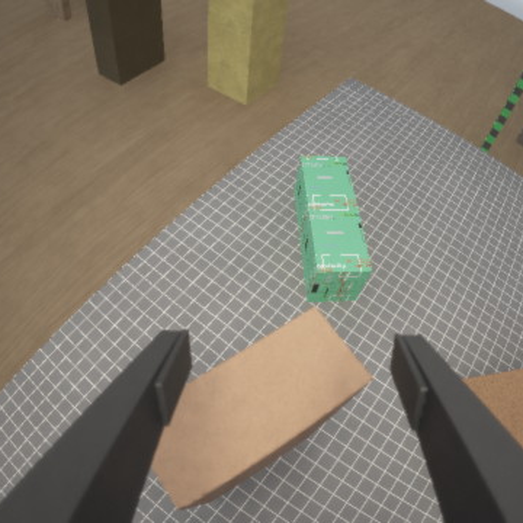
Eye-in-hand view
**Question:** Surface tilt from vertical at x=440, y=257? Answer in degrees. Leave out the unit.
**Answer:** 90

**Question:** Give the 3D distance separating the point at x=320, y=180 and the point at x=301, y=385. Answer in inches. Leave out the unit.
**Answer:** 10.9

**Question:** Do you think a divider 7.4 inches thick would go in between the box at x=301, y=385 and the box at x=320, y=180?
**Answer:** nope

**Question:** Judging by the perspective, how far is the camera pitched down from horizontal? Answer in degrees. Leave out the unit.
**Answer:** 58

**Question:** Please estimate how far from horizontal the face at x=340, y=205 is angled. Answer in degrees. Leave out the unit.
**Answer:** 0

